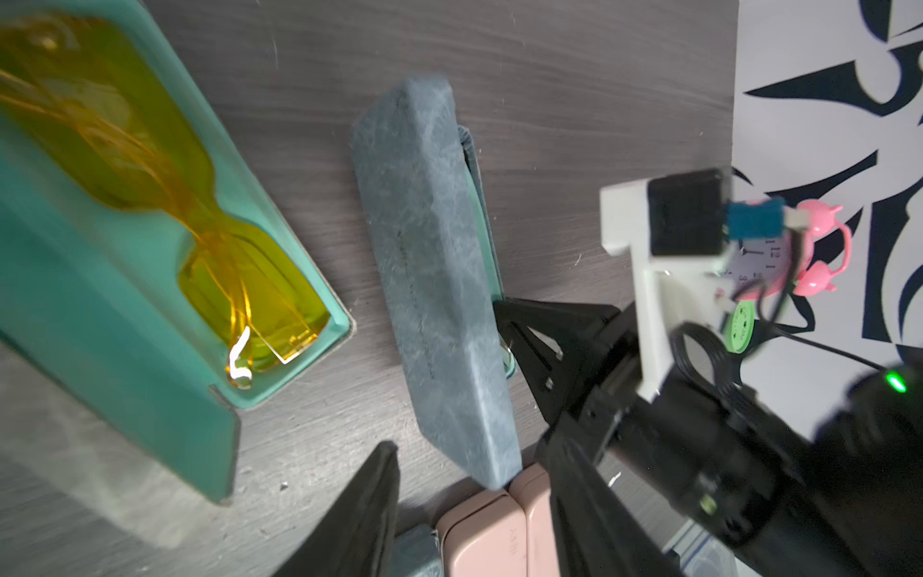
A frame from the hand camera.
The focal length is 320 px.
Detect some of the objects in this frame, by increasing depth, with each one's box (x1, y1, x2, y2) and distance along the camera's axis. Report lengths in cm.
1. yellow glasses: [0, 13, 330, 388]; 12.1 cm
2. pink case: [437, 490, 527, 577]; 22.8 cm
3. green round object: [724, 301, 756, 354]; 39.9 cm

